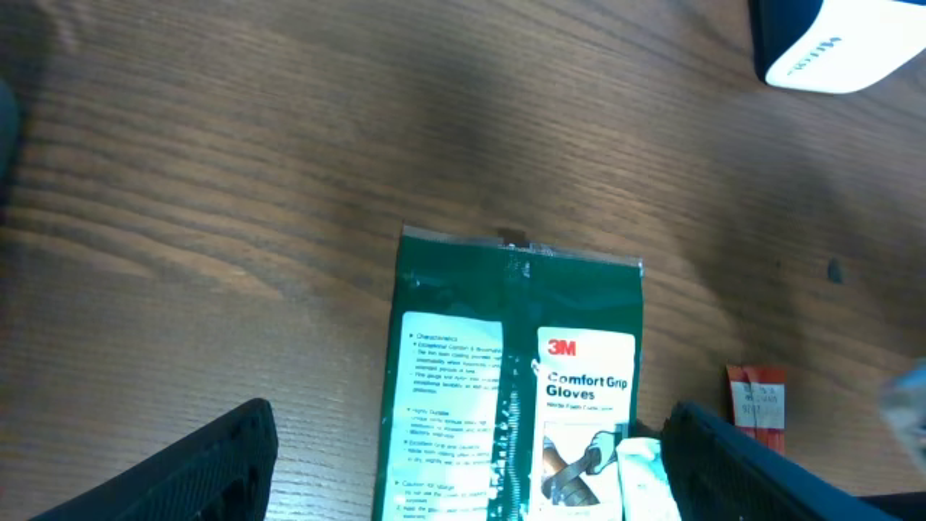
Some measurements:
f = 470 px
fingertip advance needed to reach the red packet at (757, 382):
14 cm
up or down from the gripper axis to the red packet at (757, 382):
down
